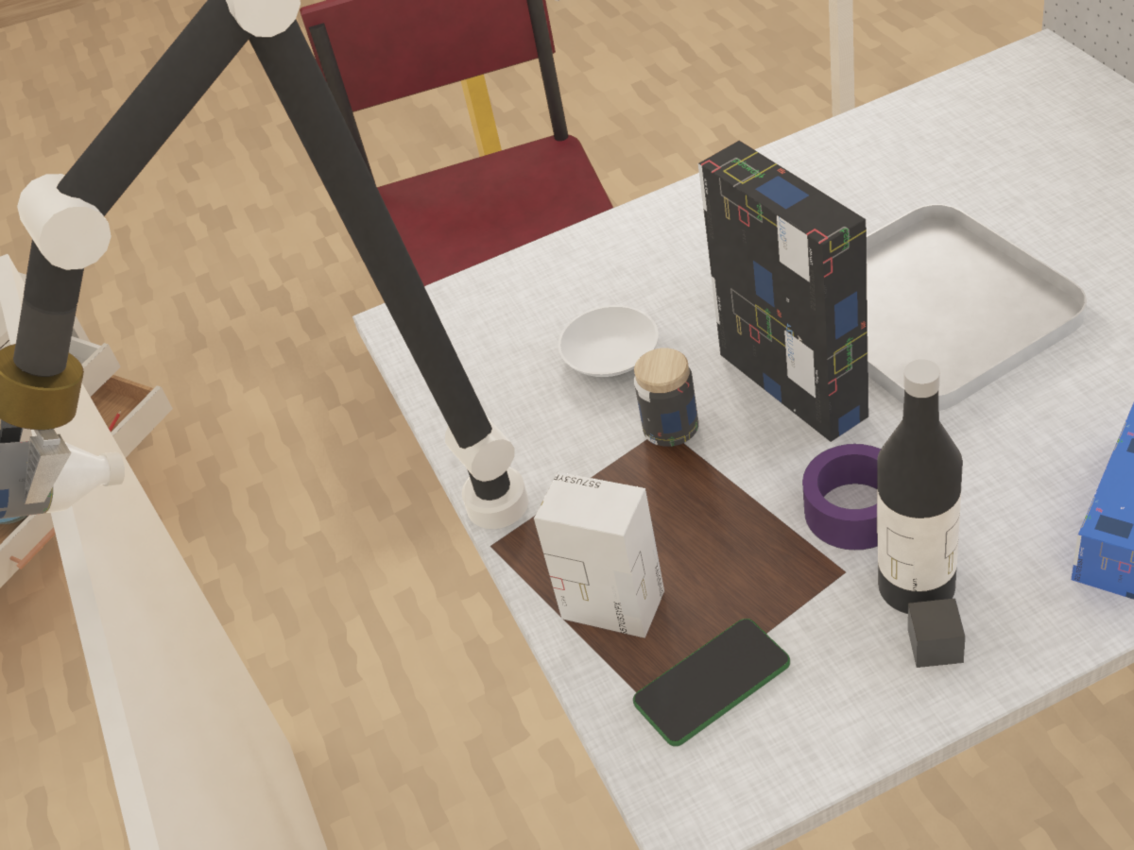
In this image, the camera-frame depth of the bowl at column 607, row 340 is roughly 1.73 metres.
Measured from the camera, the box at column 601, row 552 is 1.33 metres away.
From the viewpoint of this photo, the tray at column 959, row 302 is 1.68 metres away.
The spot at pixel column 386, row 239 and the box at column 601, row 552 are 0.36 metres apart.
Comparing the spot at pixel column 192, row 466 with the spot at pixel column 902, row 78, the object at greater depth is the spot at pixel column 902, row 78.
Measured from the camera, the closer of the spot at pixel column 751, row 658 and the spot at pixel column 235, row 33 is the spot at pixel column 235, row 33.
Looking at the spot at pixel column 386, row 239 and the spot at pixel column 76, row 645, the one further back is the spot at pixel column 76, row 645.
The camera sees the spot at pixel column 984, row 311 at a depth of 1.66 metres.
